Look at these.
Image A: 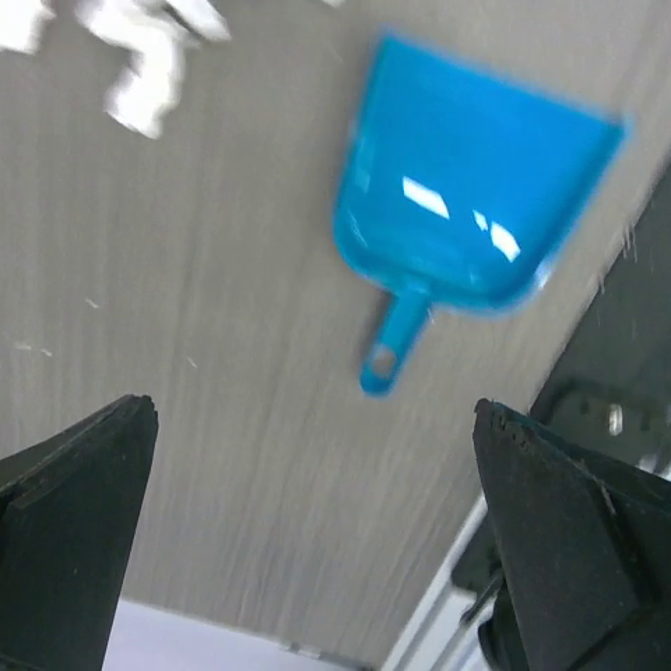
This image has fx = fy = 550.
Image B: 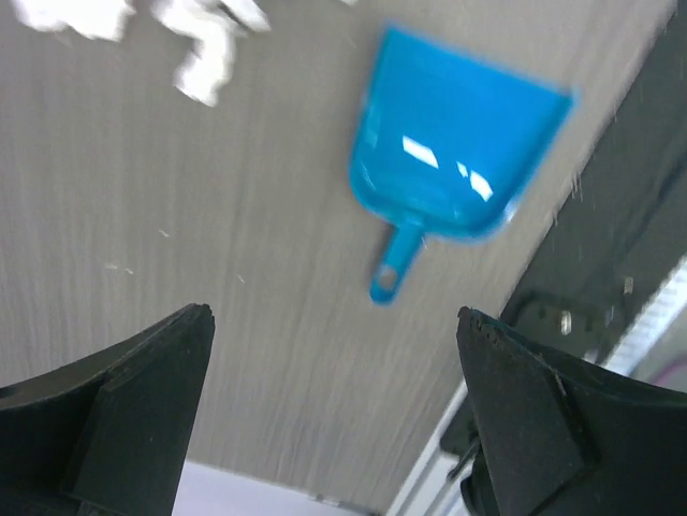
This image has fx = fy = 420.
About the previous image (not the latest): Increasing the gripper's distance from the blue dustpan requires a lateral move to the left.
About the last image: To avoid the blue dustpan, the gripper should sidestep left.
